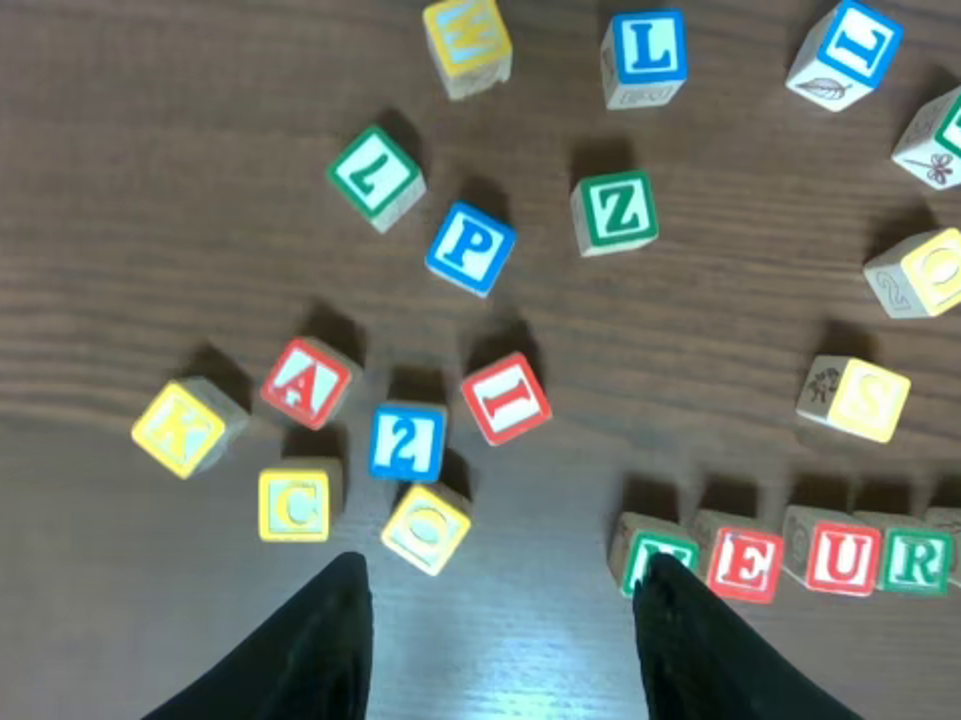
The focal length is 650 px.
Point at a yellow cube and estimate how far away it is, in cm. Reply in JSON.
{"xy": [429, 523], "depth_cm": 27.9}
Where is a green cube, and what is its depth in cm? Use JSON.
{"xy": [377, 177], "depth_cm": 27.3}
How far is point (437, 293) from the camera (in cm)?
30.6
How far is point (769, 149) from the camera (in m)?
0.308
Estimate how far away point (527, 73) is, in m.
0.304
